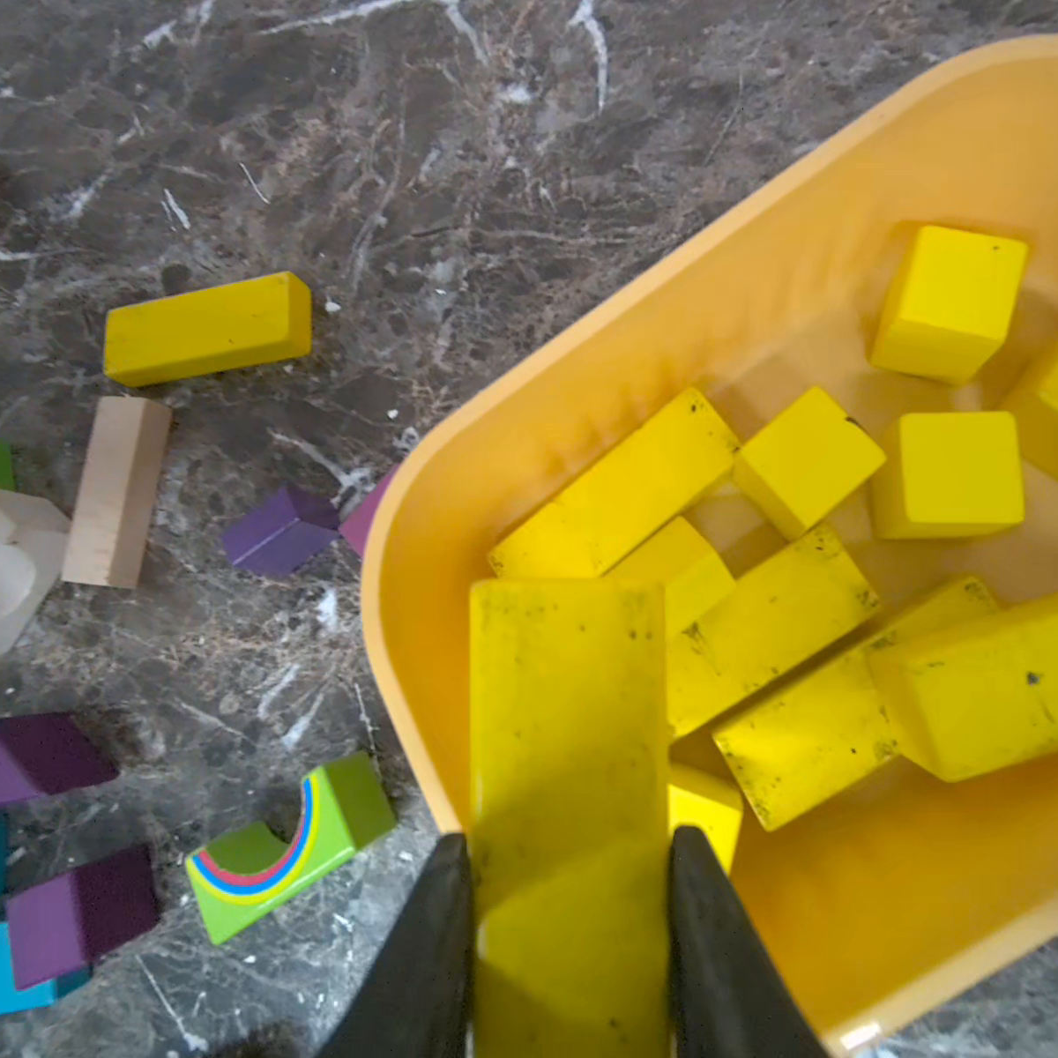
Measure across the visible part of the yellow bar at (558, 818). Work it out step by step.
True size ≈ 2.8 cm
Edge pixels: (472, 819), (666, 818)
Apparent size = sqrt((666 - 472)^2 + (819 - 818)^2) = 194 px
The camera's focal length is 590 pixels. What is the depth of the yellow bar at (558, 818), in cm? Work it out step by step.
Distance = focal length * true size / apparent size = 590 * 2.8 / 194 = 8.5 cm
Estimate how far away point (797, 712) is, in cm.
17.8
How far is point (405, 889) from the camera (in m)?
0.210
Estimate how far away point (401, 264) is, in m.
0.254
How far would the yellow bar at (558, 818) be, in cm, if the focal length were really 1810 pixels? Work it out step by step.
Distance = focal length * true size / apparent size = 1810 * 2.8 / 194 = 26.1 cm
